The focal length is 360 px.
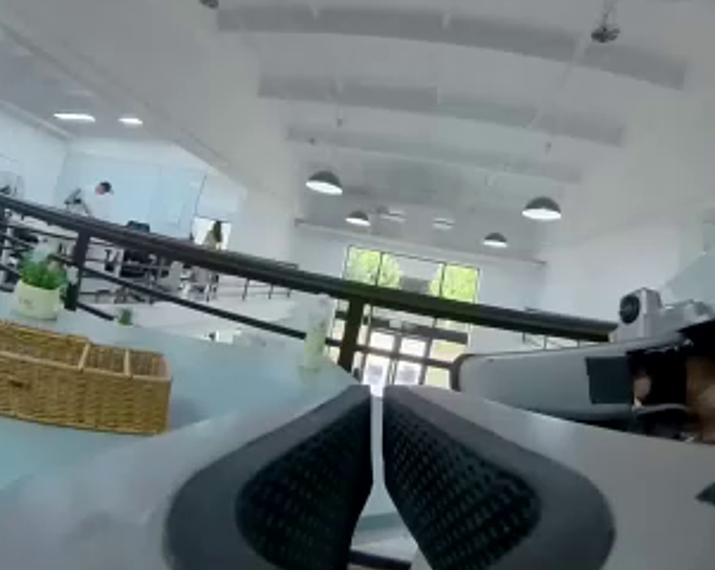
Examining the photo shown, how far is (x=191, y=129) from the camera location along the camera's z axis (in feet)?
12.64

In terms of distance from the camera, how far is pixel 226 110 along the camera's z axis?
4.37 metres

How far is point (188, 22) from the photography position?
122.55 inches

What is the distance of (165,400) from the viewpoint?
0.49 m

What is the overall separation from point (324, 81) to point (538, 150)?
323.0cm

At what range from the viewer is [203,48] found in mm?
3491

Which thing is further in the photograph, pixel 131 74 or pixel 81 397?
pixel 131 74

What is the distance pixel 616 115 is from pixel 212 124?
517.5 centimetres

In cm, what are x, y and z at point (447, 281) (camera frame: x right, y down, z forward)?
(162.6, -3.9, 641.8)

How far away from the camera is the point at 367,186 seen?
6.35 m

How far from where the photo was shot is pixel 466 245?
6415 mm

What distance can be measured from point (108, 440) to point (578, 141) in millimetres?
5369

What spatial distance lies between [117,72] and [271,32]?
1.83 meters

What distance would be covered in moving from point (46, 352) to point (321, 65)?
178.95 inches

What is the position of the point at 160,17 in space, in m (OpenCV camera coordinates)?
(-2.053, -2.604, 2.735)

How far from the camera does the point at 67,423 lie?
419 mm

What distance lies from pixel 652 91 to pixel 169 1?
5.35m

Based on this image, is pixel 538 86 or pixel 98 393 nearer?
pixel 98 393

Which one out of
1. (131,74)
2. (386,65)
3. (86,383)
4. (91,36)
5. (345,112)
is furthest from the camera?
(345,112)

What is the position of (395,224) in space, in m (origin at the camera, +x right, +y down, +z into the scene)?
(0.678, -1.067, 6.297)

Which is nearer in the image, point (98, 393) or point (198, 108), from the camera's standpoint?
point (98, 393)

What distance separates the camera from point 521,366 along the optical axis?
142 millimetres

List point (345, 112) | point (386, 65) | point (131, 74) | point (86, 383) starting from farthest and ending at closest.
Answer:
point (345, 112), point (386, 65), point (131, 74), point (86, 383)
